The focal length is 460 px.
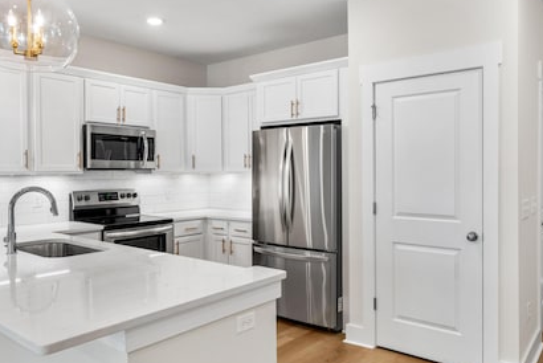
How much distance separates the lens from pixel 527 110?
307 centimetres

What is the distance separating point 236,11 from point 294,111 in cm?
101

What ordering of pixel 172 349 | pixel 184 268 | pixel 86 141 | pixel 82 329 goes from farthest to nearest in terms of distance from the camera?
pixel 86 141
pixel 184 268
pixel 172 349
pixel 82 329

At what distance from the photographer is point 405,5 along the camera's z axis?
328cm

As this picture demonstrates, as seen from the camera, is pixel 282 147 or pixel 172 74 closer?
pixel 282 147

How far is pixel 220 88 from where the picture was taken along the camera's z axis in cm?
542

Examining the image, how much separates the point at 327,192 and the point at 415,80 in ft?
3.67

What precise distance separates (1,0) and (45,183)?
255 centimetres

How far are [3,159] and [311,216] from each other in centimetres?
254

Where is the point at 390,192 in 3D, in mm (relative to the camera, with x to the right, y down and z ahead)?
(875, 82, 3386)

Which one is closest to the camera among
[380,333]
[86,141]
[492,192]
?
[492,192]

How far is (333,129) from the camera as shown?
3.76m

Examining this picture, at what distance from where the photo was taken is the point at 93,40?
4.53 m

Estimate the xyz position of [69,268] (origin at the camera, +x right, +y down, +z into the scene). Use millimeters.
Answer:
(-964, 413, 2162)

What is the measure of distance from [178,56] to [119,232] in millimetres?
2342

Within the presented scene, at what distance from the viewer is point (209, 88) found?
5.49 m

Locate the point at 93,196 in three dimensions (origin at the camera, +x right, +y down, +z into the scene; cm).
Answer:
(-174, 15, 442)

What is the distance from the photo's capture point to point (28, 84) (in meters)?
3.76

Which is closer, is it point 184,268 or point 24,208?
point 184,268

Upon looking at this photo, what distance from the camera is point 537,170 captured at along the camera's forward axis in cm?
334

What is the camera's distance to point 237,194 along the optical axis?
5460mm

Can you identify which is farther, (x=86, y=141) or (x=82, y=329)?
(x=86, y=141)

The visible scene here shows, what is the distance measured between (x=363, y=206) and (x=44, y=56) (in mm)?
2401
